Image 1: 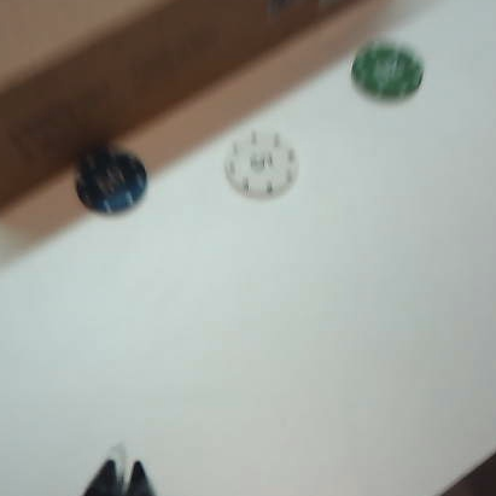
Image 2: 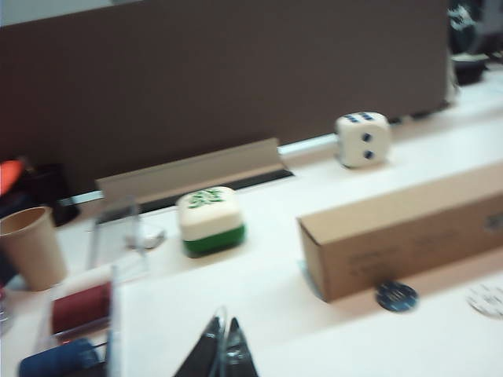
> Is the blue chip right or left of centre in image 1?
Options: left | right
left
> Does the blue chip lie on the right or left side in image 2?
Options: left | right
right
